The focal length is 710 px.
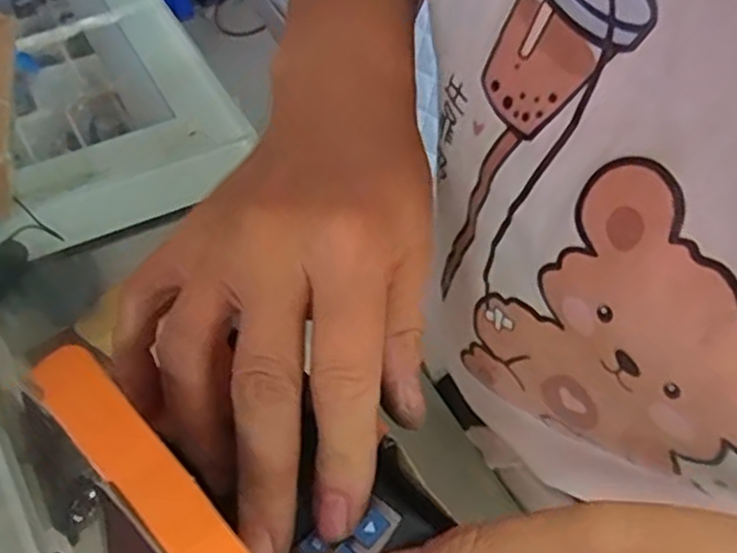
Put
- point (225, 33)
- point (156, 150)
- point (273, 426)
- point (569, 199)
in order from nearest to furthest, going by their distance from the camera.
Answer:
1. point (273, 426)
2. point (569, 199)
3. point (156, 150)
4. point (225, 33)

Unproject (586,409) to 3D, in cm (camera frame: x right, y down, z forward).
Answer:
(7.0, 4.4, 23.2)

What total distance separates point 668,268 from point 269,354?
10.5 cm

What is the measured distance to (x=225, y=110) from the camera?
20.91 inches

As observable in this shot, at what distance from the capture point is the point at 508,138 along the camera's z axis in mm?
219

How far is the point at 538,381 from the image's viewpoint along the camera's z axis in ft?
0.811

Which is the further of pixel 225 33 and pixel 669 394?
pixel 225 33

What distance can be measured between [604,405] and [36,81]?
683 millimetres

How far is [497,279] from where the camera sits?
245mm

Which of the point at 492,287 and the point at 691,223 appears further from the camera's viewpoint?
the point at 492,287

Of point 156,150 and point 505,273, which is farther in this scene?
point 156,150

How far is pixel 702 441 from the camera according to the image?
19.6 cm

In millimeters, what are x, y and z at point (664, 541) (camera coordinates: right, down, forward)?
(62, 56, 148)

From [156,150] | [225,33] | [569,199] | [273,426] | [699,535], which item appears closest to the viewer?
[699,535]

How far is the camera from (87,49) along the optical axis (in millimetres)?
752

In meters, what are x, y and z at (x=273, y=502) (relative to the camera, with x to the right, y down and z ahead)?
(-0.024, 0.058, 0.174)

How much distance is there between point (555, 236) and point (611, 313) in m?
0.028

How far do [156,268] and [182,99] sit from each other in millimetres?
362

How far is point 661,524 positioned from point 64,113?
65.2cm

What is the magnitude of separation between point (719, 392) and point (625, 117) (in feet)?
0.243

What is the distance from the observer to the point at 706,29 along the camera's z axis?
0.577 feet

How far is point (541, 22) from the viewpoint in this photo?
20.6 cm

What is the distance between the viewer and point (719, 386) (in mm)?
184
